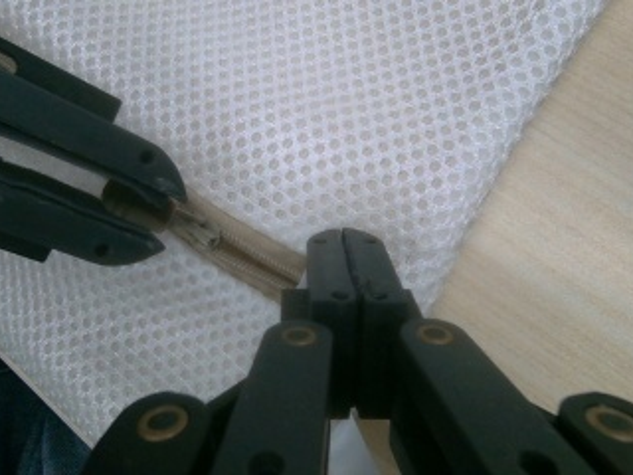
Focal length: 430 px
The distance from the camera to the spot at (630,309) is 0.11 m.
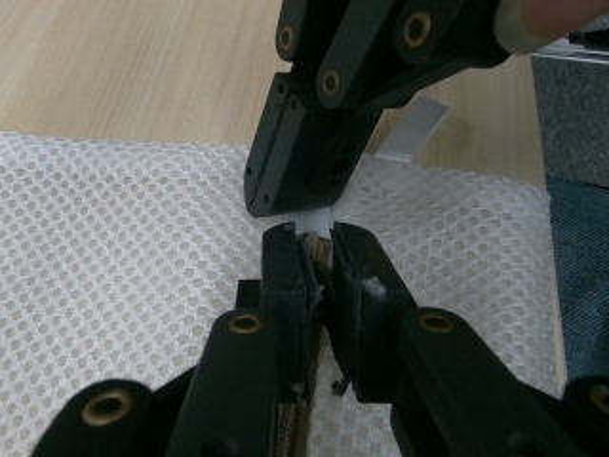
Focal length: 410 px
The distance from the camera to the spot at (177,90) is 0.15 m.
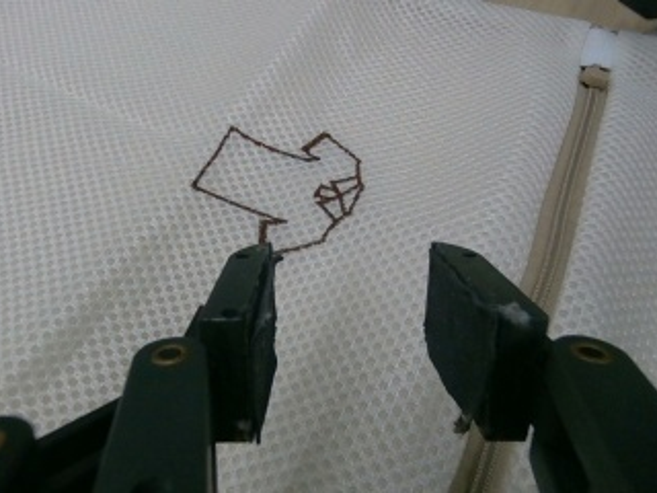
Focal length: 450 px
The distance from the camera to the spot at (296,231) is 0.19 m.
